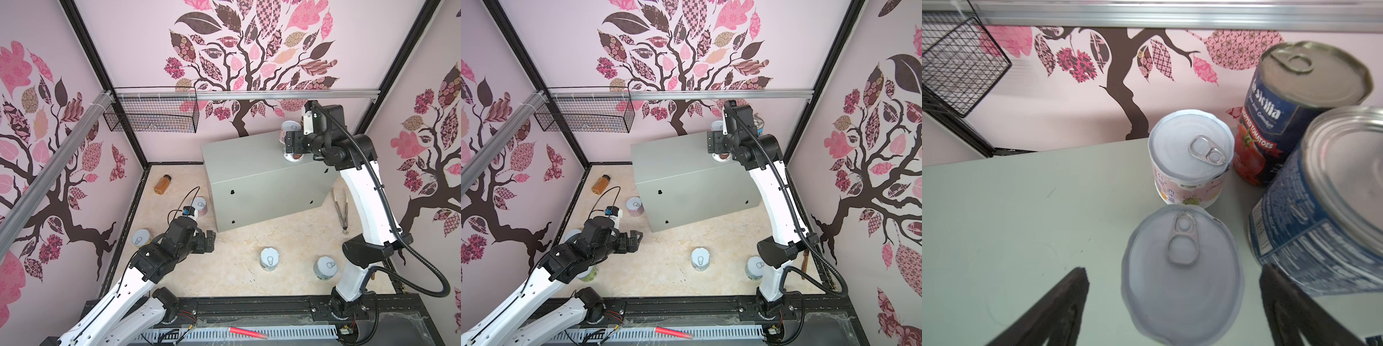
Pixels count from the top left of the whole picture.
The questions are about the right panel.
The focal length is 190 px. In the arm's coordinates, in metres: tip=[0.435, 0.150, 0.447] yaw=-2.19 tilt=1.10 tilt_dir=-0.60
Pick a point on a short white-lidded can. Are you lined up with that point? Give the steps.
Short white-lidded can: at (1182, 269)
Where the gripper would land, going straight down: (1172, 283)
Gap right in the picture ≈ 0.006 m
Gap up in the picture ≈ 0.007 m
Picture right, in the arm's axes = (cos(yaw), sin(yaw)) = (cos(-2.19), sin(-2.19)) = (-0.580, -0.814)
Picture up, in the arm's axes = (-sin(yaw), cos(yaw)) = (0.814, -0.580)
Move = gap right × picture right + gap up × picture up = 0.006 × (-0.580, -0.814) + 0.007 × (0.814, -0.580) = (0.002, -0.009) m
New position = tip + move = (0.435, 0.150) + (0.002, -0.009) = (0.437, 0.141) m
Length of the move = √(0.002² + (-0.009)²) = 0.009 m
Lined up (within 0.02 m)? 0.009 < 0.02, so yes
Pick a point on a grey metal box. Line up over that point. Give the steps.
Grey metal box: at (1184, 294)
Where the gripper would land, going straight down: (1172, 283)
Gap right in the picture ≈ 0.006 m
Gap up in the picture ≈ -0.005 m
Picture right, in the arm's axes = (cos(yaw), sin(yaw)) = (cos(-2.19), sin(-2.19)) = (-0.580, -0.814)
Picture up, in the arm's axes = (-sin(yaw), cos(yaw)) = (0.814, -0.580)
Move = gap right × picture right + gap up × picture up = 0.006 × (-0.580, -0.814) + (-0.005) × (0.814, -0.580) = (-0.008, -0.002) m
New position = tip + move = (0.435, 0.150) + (-0.008, -0.002) = (0.427, 0.148) m
Length of the move = √((-0.008)² + (-0.002)²) = 0.008 m
Lined up before the move (within 0.02 m)? 0.008 < 0.02, so yes
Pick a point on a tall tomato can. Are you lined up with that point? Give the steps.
Tall tomato can: at (1279, 120)
Where the gripper would land, going straight down: (1172, 283)
Gap right in the picture ≈ 0.079 m
Gap up in the picture ≈ 0.092 m
Picture right, in the arm's axes = (cos(yaw), sin(yaw)) = (cos(-2.19), sin(-2.19)) = (-0.580, -0.814)
Picture up, in the arm's axes = (-sin(yaw), cos(yaw)) = (0.814, -0.580)
Move = gap right × picture right + gap up × picture up = 0.079 × (-0.580, -0.814) + 0.092 × (0.814, -0.580) = (0.029, -0.118) m
New position = tip + move = (0.435, 0.150) + (0.029, -0.118) = (0.464, 0.032) m
Length of the move = √(0.029² + (-0.118)²) = 0.122 m
Lined up (within 0.02 m)? 0.122 ≥ 0.02, so no
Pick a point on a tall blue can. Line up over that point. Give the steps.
Tall blue can: at (1353, 210)
Where the gripper would land, going straight down: (1172, 283)
Gap right in the picture ≈ 0.080 m
Gap up in the picture ≈ 0.019 m
Picture right, in the arm's axes = (cos(yaw), sin(yaw)) = (cos(-2.19), sin(-2.19)) = (-0.580, -0.814)
Picture up, in the arm's axes = (-sin(yaw), cos(yaw)) = (0.814, -0.580)
Move = gap right × picture right + gap up × picture up = 0.080 × (-0.580, -0.814) + 0.019 × (0.814, -0.580) = (-0.031, -0.076) m
New position = tip + move = (0.435, 0.150) + (-0.031, -0.076) = (0.404, 0.074) m
Length of the move = √((-0.031)² + (-0.076)²) = 0.082 m
Lined up before the move (within 0.02 m)? 0.082 ≥ 0.02, so no
